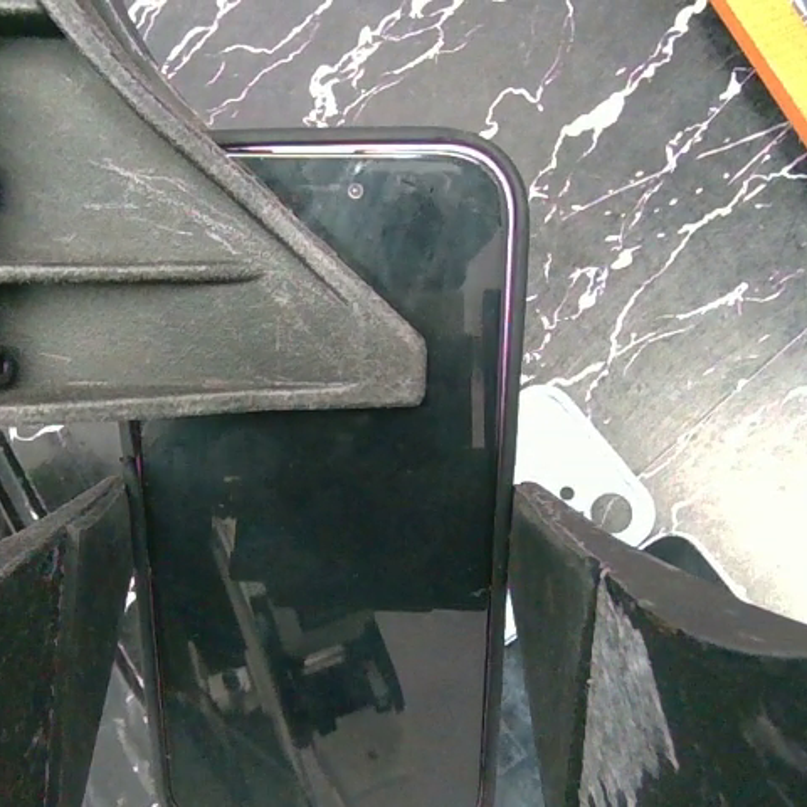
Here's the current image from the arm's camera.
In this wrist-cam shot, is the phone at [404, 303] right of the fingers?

Yes.

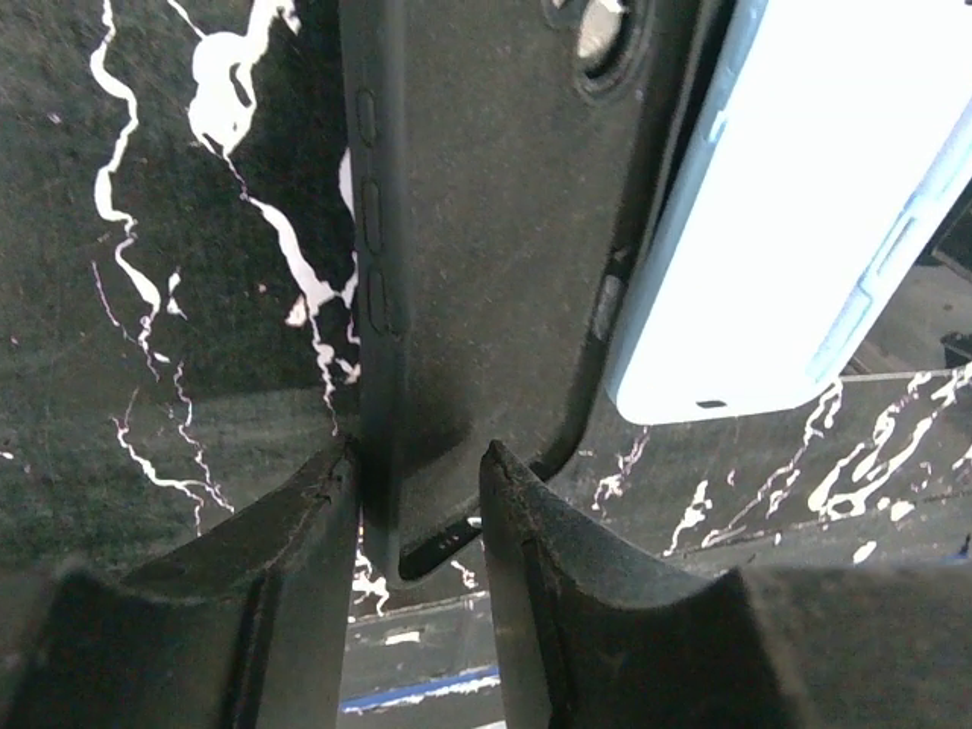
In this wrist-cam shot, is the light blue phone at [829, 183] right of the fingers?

Yes.

